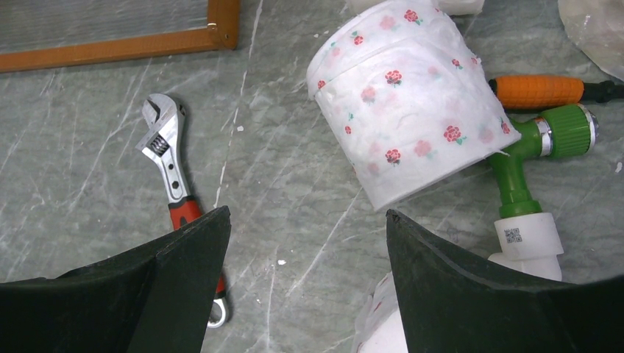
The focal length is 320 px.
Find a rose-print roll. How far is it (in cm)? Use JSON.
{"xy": [399, 90], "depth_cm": 19.2}
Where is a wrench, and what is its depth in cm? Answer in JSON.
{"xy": [163, 112], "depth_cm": 34.3}
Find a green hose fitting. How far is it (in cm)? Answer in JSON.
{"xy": [560, 134], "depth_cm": 22.7}
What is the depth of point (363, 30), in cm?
20.0
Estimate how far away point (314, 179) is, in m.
0.310
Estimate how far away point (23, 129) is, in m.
0.419
